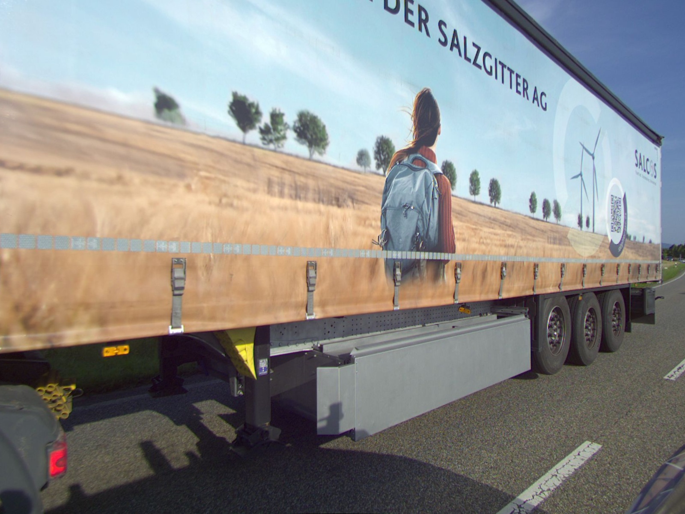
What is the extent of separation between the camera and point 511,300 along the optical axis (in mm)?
4993

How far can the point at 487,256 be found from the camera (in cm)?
383

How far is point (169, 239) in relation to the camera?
1.88 m

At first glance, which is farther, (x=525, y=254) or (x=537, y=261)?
(x=537, y=261)

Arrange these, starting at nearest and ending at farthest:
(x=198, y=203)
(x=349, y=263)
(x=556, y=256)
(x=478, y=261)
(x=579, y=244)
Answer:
(x=198, y=203) → (x=349, y=263) → (x=478, y=261) → (x=556, y=256) → (x=579, y=244)

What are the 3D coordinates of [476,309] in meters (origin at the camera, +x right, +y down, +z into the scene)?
(1.52, 0.57, 4.85)

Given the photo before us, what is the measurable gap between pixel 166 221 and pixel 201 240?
42cm

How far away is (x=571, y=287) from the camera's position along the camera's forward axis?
5.34 metres

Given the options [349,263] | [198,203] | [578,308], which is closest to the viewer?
[198,203]

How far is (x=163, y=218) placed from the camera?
7.61 feet

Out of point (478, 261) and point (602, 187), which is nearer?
point (478, 261)

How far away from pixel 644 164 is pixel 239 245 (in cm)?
844

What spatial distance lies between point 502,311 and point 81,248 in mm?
4595

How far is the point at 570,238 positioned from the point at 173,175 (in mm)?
4745

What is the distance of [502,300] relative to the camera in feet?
16.7

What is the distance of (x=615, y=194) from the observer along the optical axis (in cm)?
665

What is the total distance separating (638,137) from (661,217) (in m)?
2.31

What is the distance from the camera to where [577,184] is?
5452mm

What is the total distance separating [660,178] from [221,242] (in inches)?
391

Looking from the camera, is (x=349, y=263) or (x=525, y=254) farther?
(x=525, y=254)

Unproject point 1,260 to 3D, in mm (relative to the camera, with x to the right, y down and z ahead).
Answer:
(-1445, 13, 1777)

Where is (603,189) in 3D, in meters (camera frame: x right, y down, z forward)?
(3.74, -0.93, 6.13)

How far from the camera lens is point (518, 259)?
450 cm
